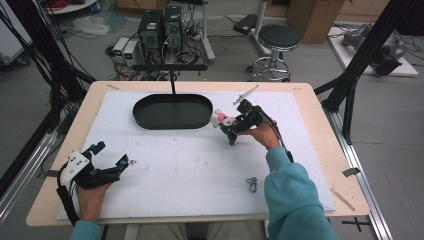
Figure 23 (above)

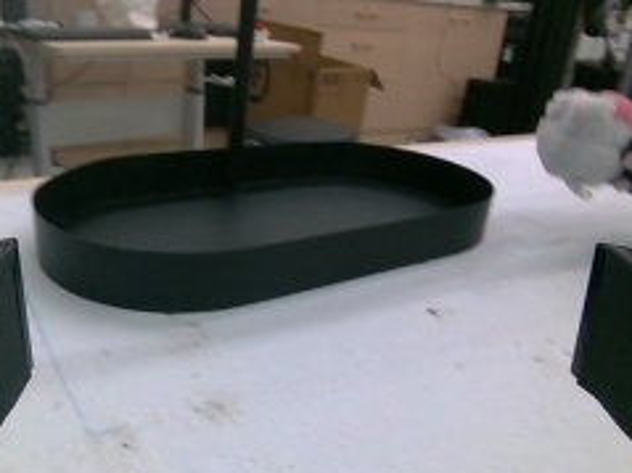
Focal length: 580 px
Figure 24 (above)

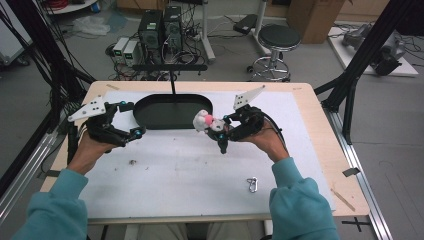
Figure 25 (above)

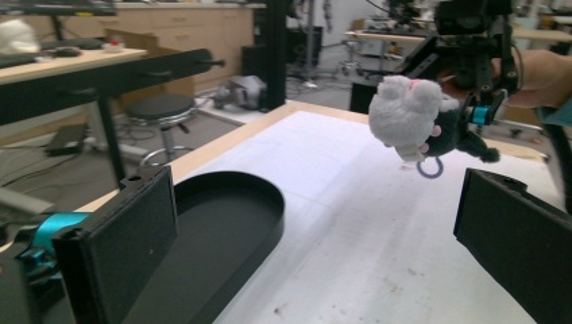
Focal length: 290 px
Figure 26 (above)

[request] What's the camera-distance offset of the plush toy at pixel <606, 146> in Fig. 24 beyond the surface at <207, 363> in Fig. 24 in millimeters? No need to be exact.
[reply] 135
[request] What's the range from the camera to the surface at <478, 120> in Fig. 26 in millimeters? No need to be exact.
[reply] 244
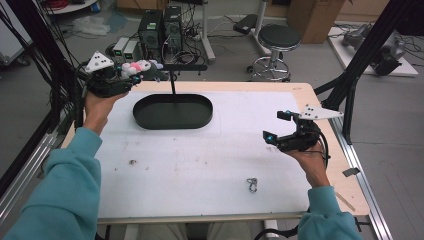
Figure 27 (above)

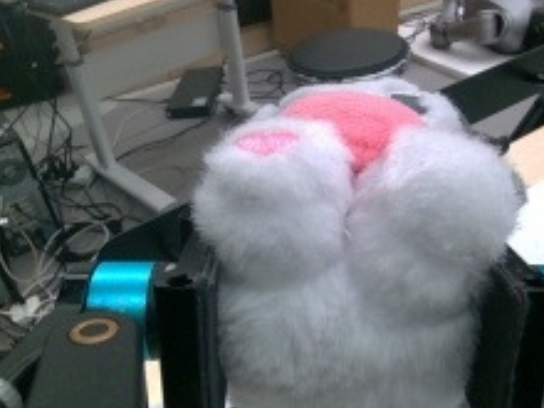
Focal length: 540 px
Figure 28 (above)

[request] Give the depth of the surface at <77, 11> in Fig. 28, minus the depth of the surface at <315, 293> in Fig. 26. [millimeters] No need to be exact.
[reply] 969
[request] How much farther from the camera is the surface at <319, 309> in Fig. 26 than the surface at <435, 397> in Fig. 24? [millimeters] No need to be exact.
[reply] 41
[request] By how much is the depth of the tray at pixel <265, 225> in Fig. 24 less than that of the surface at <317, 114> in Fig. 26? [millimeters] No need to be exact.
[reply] 353
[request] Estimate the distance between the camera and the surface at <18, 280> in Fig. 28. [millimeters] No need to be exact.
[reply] 1450
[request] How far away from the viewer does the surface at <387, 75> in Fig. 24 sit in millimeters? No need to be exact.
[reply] 3267
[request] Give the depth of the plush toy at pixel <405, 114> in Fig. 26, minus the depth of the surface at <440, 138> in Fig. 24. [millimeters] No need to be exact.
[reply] -2401
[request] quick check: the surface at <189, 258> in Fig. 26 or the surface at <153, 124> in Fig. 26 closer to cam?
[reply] surface at <189, 258> in Fig. 26
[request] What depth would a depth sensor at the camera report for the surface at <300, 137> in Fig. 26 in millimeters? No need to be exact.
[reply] 597
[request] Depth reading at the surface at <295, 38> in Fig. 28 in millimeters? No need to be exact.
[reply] 2474
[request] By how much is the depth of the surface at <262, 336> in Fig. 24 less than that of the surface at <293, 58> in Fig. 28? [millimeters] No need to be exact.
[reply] 1134
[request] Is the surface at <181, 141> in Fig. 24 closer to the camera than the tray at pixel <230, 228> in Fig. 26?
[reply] No.
